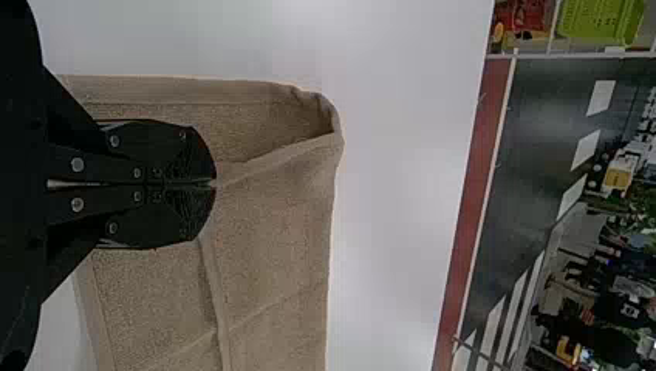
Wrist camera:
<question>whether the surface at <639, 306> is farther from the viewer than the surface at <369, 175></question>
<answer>yes</answer>
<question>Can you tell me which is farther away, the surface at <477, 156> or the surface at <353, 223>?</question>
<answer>the surface at <477, 156></answer>
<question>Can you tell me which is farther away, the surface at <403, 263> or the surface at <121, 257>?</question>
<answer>the surface at <403, 263></answer>
